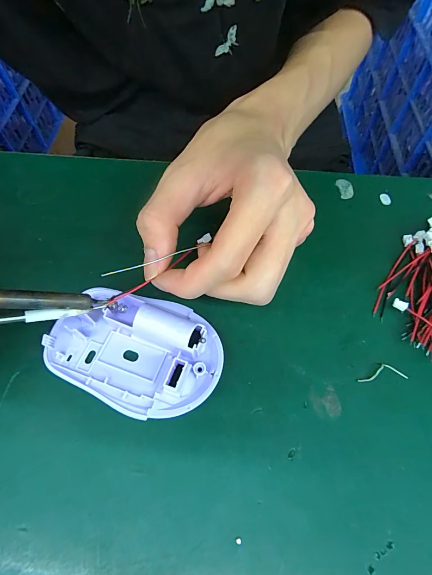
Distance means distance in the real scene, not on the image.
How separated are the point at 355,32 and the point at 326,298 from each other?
0.25 m

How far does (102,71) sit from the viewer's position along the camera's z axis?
0.28m

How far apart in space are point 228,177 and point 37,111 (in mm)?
732

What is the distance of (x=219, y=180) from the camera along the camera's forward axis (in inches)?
6.24

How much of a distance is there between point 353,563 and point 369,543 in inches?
0.41

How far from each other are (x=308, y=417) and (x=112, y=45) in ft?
1.01

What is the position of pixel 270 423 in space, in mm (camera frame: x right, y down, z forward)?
(27, 68, 153)

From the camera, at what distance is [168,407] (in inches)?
6.04

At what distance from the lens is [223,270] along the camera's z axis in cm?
13.7

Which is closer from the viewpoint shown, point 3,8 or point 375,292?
point 375,292

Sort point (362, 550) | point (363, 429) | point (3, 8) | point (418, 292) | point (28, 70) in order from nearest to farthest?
point (362, 550) → point (363, 429) → point (418, 292) → point (3, 8) → point (28, 70)

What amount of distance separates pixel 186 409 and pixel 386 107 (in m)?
0.66

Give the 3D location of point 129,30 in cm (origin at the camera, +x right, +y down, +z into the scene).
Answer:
(-6.5, -19.4, 23.1)

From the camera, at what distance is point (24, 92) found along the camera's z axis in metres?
0.62

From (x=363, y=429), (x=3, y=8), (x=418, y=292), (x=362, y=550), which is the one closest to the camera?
(x=362, y=550)

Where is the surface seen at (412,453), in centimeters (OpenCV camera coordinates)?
(9.4, 8.0, 14.7)

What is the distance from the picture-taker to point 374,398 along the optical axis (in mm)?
158

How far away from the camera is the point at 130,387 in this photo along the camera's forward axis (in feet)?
0.52

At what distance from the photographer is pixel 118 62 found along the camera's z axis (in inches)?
10.34

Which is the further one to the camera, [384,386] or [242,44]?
[242,44]

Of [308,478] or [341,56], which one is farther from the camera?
[341,56]

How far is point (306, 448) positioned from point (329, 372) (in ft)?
0.13

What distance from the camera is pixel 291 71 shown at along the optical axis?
21.3 cm
